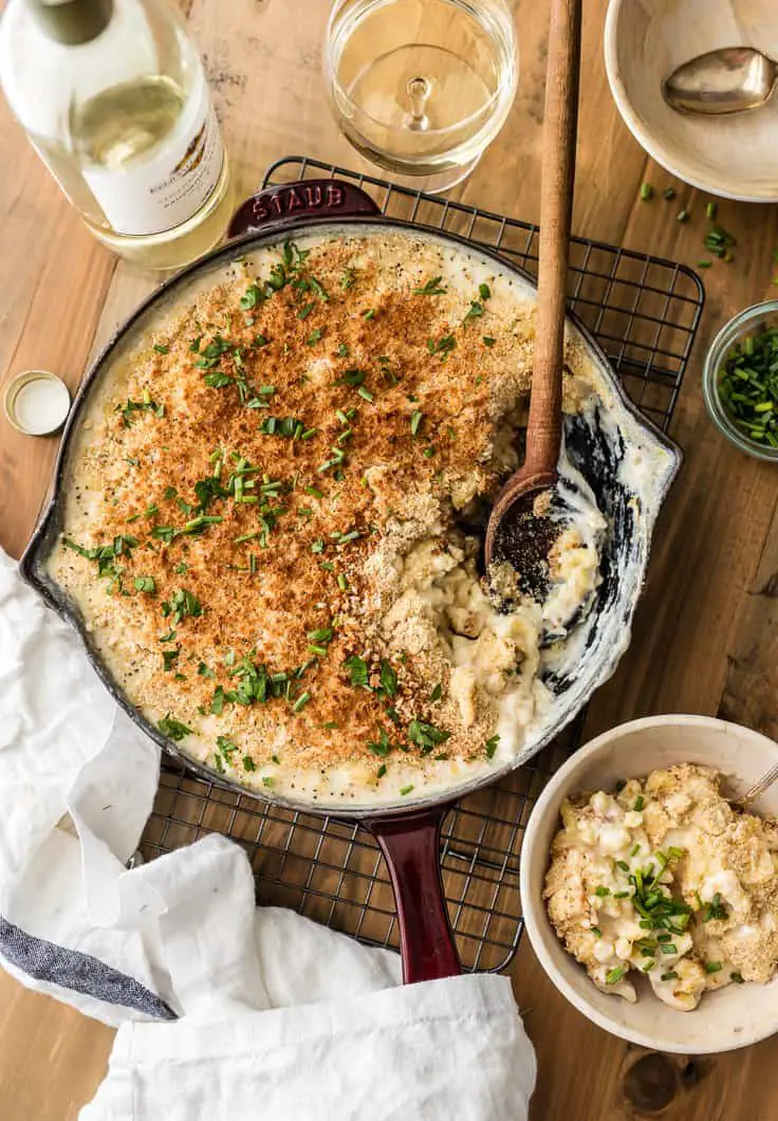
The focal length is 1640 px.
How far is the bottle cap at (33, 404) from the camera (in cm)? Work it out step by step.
Opposite edges: (3, 404), (71, 404)
Real size ~ 3.3 cm
Size in the image = 71 - 3 = 68 px
Distance from the camera = focal length * real size / size in the image = 1640 * 3.3 / 68 = 79.6 cm
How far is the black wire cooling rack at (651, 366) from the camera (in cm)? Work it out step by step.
Opposite edges: (494, 211), (295, 908)
Real size ~ 35.2 cm
Size in the image = sqrt((494 - 295)**2 + (908 - 211)**2) = 725 px
Distance from the camera = focal length * real size / size in the image = 1640 * 35.2 / 725 = 79.6 cm
